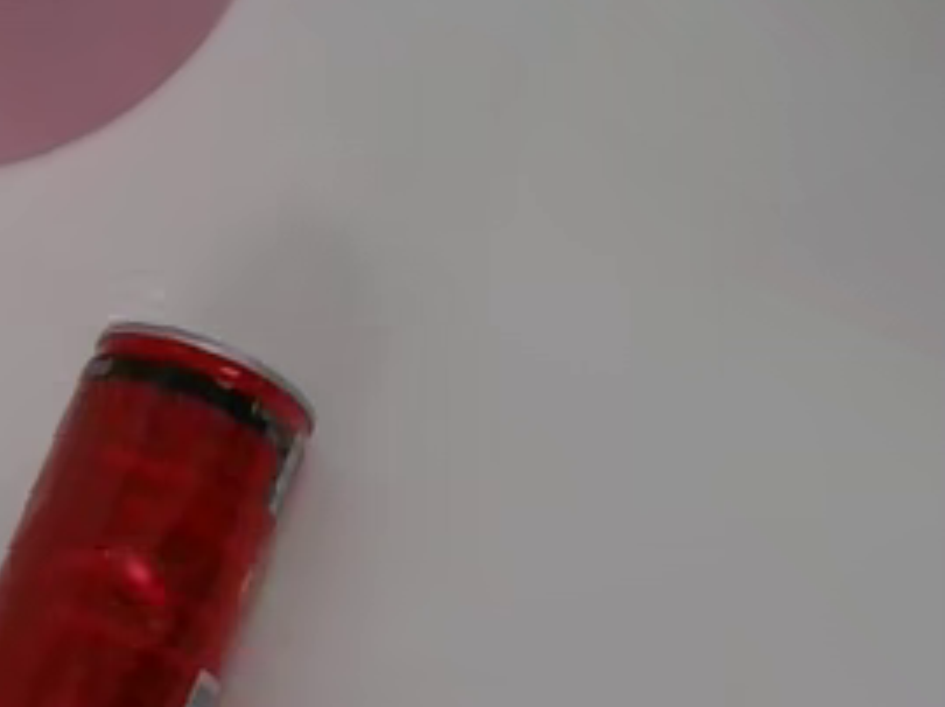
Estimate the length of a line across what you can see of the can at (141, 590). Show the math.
Physical span ≈ 5.2 cm
Edges: (12, 536), (241, 633)
Span in pixels = √((241 - 12)² + (633 - 536)²) = 249 px
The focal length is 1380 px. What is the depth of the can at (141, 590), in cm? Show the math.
Distance from the camera = focal length · physical span / span in pixels = 1380 · 5.2 / 249 = 28.8 cm
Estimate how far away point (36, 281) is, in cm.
36.5
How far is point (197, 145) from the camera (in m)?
0.369
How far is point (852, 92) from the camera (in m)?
0.329
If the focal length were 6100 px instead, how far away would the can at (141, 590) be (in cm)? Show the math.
Distance from the camera = focal length · physical span / span in pixels = 6100 · 5.2 / 249 = 127.4 cm
